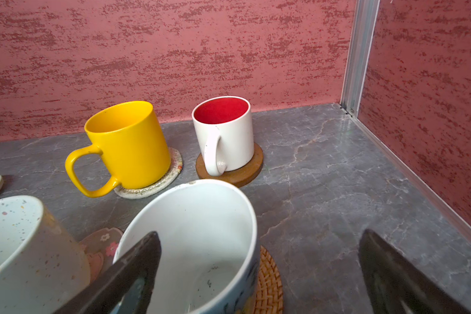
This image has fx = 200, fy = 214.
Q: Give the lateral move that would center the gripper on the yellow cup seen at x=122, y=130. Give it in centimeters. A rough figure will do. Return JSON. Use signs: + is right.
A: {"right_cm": -16}
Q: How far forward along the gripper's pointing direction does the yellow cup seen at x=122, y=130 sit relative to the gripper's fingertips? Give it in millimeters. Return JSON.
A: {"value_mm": 153}
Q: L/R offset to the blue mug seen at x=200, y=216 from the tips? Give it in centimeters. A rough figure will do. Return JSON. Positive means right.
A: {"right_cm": -4}
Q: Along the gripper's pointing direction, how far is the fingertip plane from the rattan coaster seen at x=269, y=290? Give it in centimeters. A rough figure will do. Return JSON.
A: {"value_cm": 4}
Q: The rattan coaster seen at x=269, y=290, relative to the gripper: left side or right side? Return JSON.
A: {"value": "right"}
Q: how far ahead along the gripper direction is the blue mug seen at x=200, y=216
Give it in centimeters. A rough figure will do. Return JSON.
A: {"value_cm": 5}
